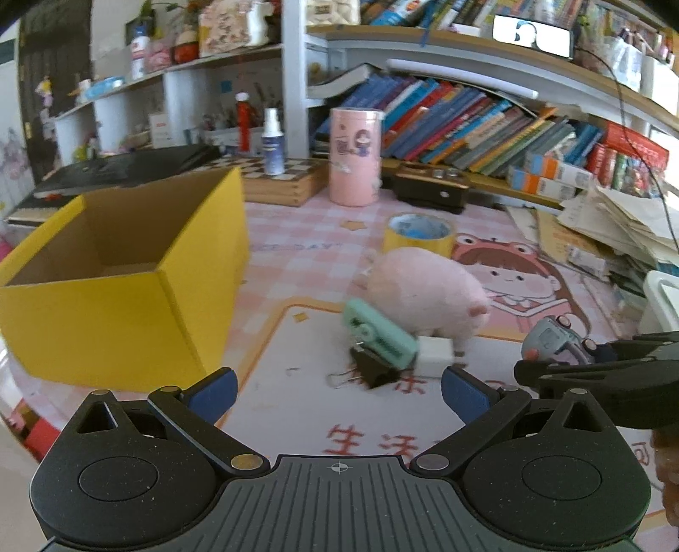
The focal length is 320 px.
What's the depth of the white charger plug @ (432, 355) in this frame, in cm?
23.3 cm
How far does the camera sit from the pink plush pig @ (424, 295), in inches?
9.3 in
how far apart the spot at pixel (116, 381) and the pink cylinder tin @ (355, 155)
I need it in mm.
437 mm
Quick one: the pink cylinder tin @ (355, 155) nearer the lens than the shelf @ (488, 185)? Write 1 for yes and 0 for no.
1
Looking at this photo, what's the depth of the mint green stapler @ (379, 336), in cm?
23.5 cm
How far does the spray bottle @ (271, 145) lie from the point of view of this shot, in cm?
47.7 cm
